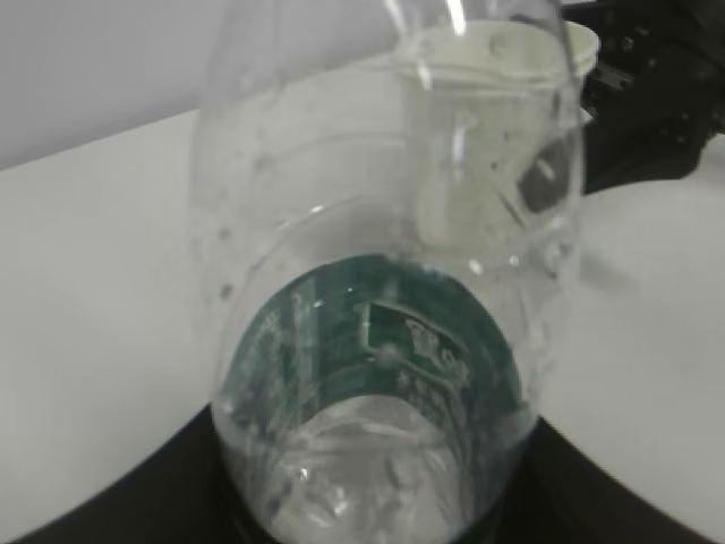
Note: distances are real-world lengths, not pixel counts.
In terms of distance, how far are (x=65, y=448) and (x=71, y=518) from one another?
0.15m

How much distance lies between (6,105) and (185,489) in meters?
0.40

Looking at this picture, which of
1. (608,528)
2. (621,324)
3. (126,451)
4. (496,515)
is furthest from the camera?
(621,324)

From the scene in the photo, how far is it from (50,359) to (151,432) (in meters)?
0.06

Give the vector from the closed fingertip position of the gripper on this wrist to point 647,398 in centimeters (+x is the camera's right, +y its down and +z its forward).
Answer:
(11.5, 2.8, 11.0)

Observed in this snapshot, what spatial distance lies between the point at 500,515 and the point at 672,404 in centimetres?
16.6

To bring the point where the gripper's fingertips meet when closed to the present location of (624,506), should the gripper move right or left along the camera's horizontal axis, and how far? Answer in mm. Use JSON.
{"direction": "right", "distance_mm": 33}

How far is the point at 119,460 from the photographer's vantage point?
0.19m

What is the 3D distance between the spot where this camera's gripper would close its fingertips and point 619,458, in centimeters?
12.8

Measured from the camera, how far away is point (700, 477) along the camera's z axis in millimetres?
197

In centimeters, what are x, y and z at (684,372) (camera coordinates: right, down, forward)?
(14.1, 5.2, 24.6)

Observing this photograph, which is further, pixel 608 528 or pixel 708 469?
pixel 708 469

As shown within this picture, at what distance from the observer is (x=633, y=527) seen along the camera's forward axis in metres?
0.07

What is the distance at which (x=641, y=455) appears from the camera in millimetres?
204

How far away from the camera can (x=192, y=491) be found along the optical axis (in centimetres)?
7.6

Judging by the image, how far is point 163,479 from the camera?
7.8 centimetres

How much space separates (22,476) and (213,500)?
14.0 centimetres

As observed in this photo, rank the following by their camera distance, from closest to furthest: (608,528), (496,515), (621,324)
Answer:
1. (608,528)
2. (496,515)
3. (621,324)

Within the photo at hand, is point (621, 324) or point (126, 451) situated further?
point (621, 324)

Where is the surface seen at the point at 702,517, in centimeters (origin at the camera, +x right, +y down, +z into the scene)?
(11.1, 8.6, 18.3)

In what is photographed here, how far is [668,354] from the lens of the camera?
0.840ft

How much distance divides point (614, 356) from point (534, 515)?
0.19 m

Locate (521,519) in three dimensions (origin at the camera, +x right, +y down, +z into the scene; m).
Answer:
(0.025, 0.041, 0.087)

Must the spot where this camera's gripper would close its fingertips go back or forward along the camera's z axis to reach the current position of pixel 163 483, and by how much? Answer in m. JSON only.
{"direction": "back", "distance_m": 0.043}

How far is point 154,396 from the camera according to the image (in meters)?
0.22

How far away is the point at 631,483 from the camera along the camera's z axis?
19.2 centimetres

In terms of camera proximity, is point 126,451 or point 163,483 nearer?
point 163,483
